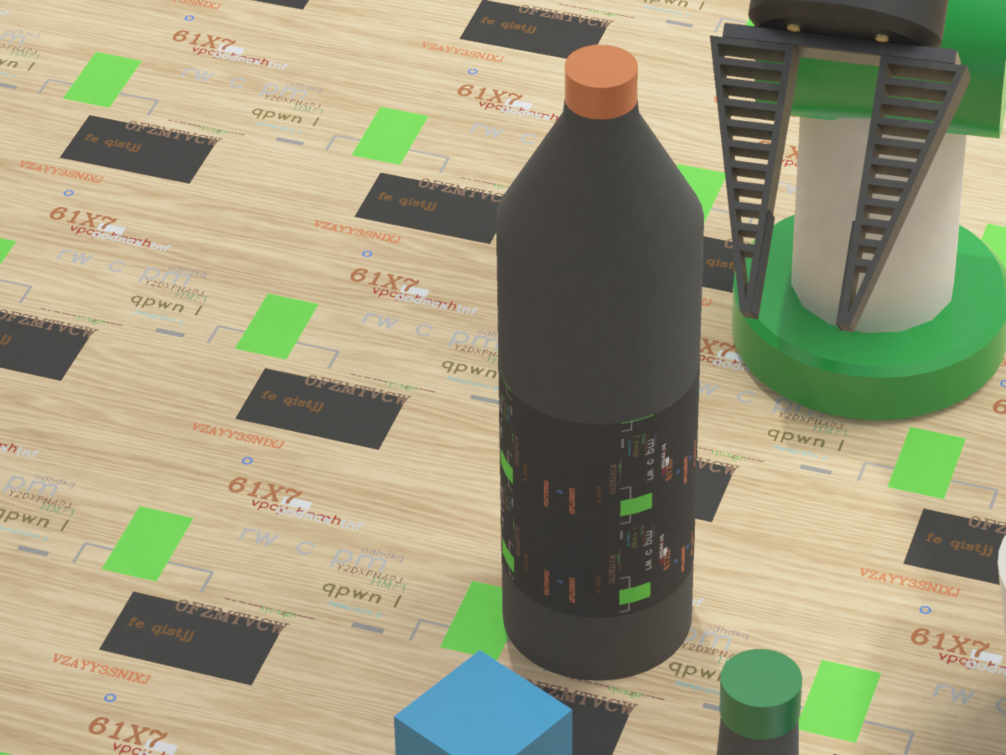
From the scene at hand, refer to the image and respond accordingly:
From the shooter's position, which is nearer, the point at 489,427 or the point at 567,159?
the point at 567,159

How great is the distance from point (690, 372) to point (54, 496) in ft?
1.17

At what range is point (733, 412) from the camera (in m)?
1.81

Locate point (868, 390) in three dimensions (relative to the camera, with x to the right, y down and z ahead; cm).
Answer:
(17.7, 0.6, 178.5)

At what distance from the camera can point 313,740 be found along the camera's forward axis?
164.3 cm

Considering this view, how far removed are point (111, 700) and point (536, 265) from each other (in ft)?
1.00

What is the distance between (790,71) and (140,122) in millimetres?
668

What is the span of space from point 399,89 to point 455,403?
0.868 feet

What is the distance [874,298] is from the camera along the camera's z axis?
1785 millimetres

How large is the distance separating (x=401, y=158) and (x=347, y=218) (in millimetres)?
58

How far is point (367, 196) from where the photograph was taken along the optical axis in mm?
1943

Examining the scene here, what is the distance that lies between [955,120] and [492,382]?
0.913ft

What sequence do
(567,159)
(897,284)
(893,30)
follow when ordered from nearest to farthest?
1. (893,30)
2. (567,159)
3. (897,284)

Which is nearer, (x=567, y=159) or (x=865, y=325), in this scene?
(x=567, y=159)

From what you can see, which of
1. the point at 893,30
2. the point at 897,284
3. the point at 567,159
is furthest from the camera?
the point at 897,284

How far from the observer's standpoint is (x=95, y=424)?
5.927ft

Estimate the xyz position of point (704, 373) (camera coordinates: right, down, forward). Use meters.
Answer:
(0.100, -0.002, 1.831)

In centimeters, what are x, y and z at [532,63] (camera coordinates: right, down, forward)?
(1.6, -17.4, 203.2)

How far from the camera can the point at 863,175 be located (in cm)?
138.8

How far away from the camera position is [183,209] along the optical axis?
193.6 cm

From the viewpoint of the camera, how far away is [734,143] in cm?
140.1

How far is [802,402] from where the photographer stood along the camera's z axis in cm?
180.4

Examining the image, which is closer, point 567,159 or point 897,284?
point 567,159
